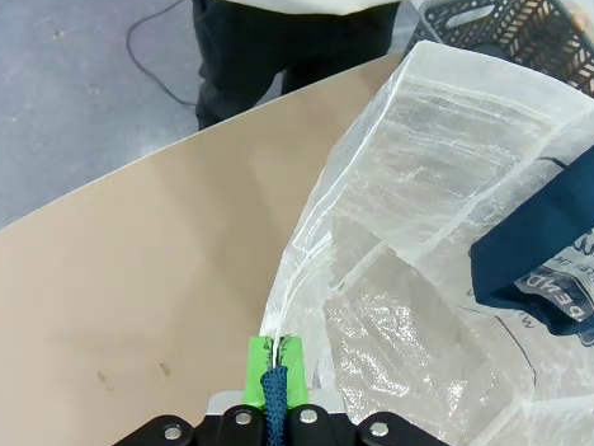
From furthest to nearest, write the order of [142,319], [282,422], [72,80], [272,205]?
[72,80] > [272,205] > [142,319] > [282,422]

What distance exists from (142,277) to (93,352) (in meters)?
0.083

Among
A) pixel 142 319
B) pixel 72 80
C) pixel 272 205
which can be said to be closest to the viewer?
pixel 142 319

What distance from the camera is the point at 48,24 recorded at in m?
1.429

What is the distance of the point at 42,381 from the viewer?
35.6 cm

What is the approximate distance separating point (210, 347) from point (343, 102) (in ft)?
0.951

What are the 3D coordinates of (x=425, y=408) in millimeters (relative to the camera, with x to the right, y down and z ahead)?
(121, 171, 394)

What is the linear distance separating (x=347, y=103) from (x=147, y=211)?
0.787 ft

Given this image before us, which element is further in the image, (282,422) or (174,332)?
(174,332)

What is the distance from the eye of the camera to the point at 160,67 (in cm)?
144.8

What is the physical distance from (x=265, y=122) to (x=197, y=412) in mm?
290

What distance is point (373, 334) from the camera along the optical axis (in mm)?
408

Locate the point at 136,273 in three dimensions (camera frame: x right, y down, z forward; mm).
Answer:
(-147, 46, 401)

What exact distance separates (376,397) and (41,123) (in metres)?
1.387

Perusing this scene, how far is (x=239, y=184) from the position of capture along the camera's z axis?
0.443 meters

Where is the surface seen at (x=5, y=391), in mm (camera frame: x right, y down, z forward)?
(-269, 156, 346)

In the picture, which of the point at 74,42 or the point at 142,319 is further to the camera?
the point at 74,42

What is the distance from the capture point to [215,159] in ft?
1.462

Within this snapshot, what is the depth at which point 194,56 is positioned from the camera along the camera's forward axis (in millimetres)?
1483

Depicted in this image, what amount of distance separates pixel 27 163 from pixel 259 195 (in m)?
1.179

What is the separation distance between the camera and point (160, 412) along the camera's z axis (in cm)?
37.0

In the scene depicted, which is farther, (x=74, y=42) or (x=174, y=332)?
(x=74, y=42)

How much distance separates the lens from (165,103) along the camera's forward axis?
1412mm
